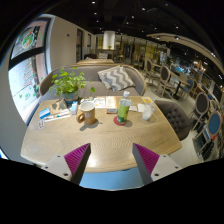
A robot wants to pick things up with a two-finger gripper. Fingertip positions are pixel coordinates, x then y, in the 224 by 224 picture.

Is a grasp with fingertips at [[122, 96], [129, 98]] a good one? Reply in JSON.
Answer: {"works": true}

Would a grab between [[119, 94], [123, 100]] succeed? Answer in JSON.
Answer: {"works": false, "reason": "misses"}

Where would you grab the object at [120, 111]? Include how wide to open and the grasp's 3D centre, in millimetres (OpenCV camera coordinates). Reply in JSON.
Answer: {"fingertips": [[121, 96], [130, 98]], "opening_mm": 50, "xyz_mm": [74, -78, 477]}

